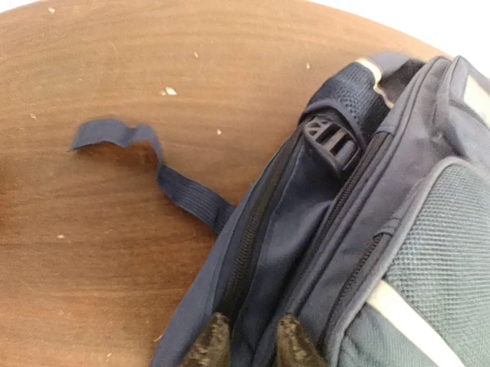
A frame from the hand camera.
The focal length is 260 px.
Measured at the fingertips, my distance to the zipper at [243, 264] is 1.1 in.
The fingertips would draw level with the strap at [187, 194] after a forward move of 3.7 in.
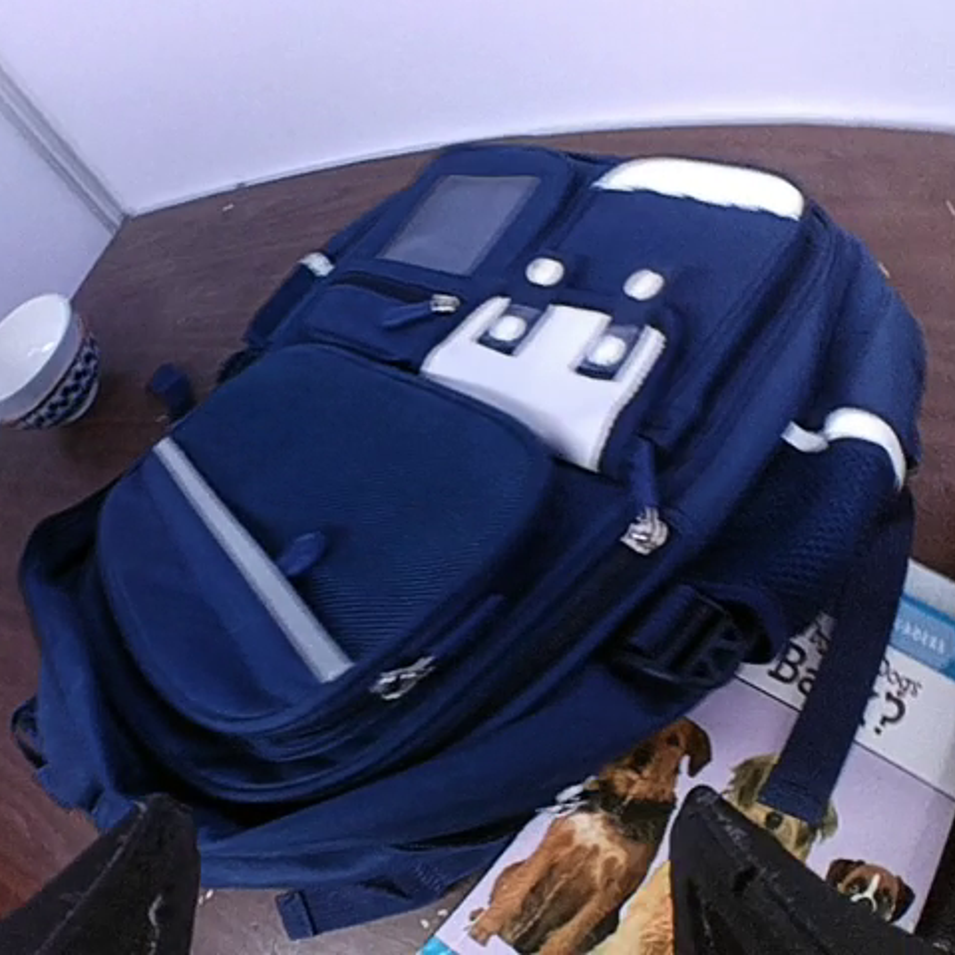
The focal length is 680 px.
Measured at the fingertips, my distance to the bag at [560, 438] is 6.7 in.
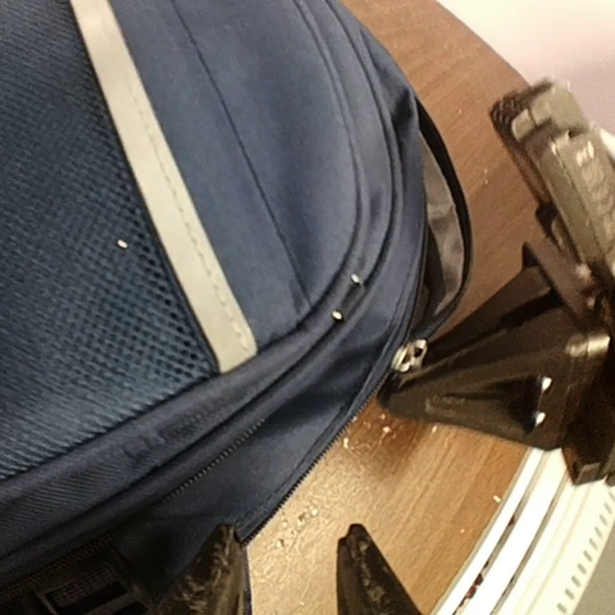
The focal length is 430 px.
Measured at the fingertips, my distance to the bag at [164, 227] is 3.1 in.
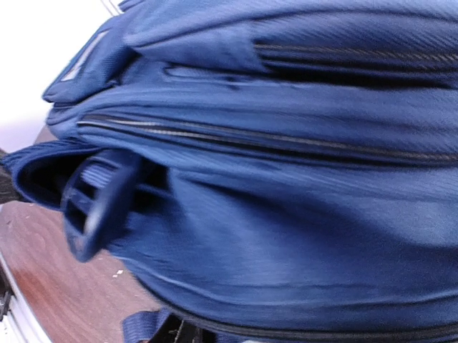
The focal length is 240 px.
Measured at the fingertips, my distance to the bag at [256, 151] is 2.8 in.
